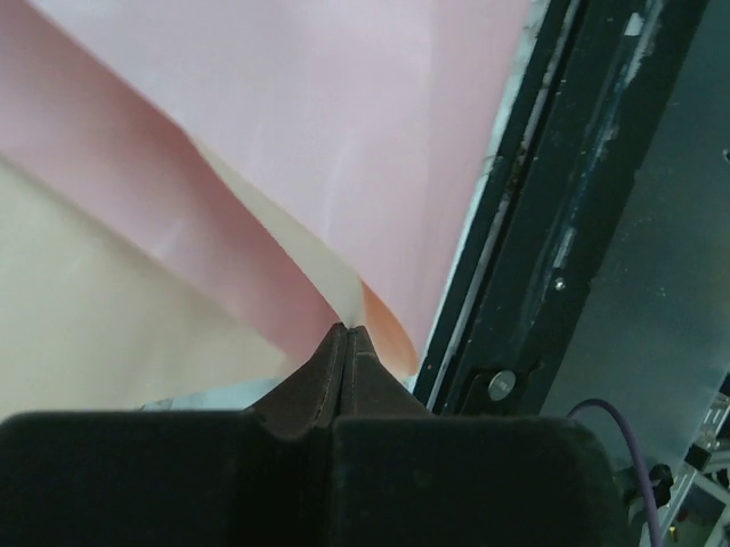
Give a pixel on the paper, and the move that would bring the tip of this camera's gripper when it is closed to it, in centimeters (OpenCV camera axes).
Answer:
(286,171), offset (-3.9, -7.9, 9.9)

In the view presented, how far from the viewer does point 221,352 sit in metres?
0.26

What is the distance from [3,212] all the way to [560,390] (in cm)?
44.9

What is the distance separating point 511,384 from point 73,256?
13.52 inches

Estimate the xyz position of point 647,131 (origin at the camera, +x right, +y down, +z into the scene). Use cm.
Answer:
(23.6, -12.4, 37.3)

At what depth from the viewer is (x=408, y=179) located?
0.935ft

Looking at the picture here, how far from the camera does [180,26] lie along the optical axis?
0.20 meters

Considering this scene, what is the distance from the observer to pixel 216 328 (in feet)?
0.85

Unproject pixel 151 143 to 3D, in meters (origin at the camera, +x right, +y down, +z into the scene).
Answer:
(-0.104, -0.066, 0.213)

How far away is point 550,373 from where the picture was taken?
41.9 centimetres

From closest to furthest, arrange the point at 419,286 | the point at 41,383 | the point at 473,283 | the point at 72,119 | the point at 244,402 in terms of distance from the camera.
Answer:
the point at 72,119, the point at 41,383, the point at 244,402, the point at 419,286, the point at 473,283

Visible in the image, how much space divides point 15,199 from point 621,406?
1.888 ft

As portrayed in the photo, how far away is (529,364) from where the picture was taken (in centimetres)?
40.1

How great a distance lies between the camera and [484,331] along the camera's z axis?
1.197 ft

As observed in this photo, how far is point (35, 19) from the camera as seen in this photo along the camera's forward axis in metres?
0.18

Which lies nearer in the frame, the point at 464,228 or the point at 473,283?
the point at 464,228

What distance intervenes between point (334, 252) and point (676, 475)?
65.7 centimetres

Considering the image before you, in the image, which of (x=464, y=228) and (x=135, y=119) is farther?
(x=464, y=228)
